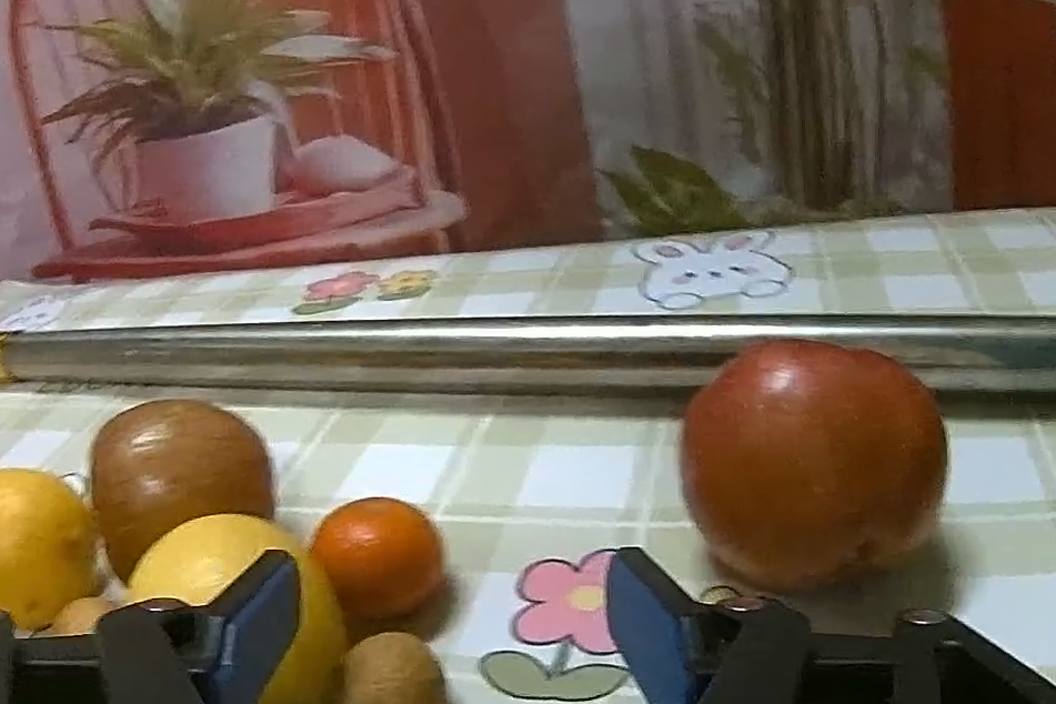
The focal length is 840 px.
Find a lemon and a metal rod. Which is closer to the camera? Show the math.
Lemon: pixel (190, 564), depth ≈ 19.1 cm
Metal rod: pixel (455, 353), depth ≈ 31.7 cm
Comparison: 19.1 < 31.7
Closer to the camera: lemon
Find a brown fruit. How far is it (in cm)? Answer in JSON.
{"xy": [813, 449], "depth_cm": 17.9}
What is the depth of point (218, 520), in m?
0.20
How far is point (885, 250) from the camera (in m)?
0.36
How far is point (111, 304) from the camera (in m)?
0.53
